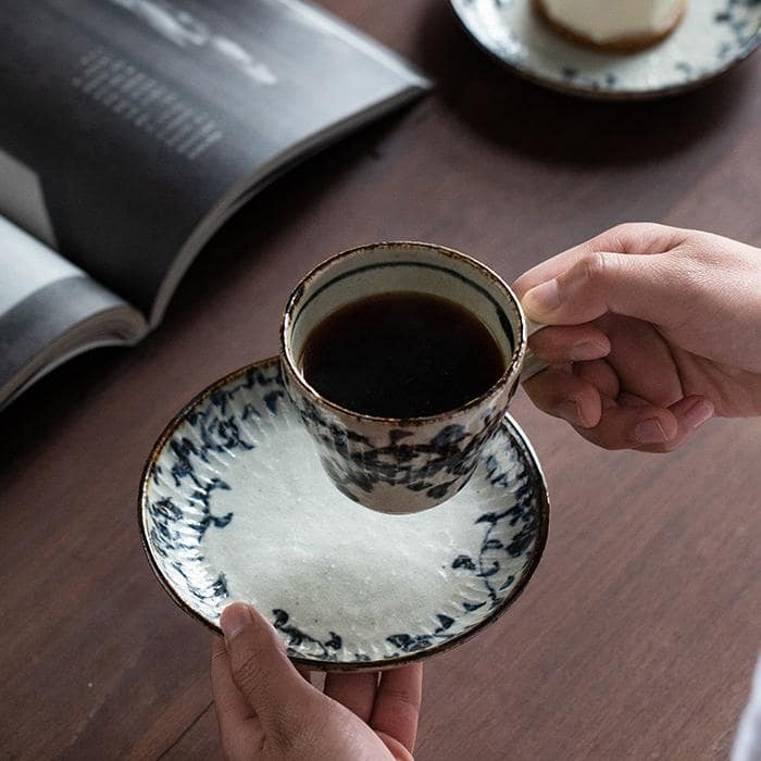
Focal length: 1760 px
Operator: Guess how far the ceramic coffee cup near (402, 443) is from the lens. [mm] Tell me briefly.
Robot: The z-distance from the camera to the ceramic coffee cup near (402, 443) is 576mm.
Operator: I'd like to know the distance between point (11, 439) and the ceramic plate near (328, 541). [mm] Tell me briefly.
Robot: The ceramic plate near (328, 541) lies at a distance from point (11, 439) of about 155mm.
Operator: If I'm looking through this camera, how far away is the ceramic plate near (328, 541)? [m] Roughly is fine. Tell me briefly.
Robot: The ceramic plate near (328, 541) appears at a camera distance of 0.65m.
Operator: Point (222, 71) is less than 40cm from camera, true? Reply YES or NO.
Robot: NO
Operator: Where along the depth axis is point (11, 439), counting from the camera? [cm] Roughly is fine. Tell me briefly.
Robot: The camera is separated from point (11, 439) by 72cm.
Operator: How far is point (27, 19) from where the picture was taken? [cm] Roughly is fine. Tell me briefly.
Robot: Point (27, 19) appears at a camera distance of 81cm.
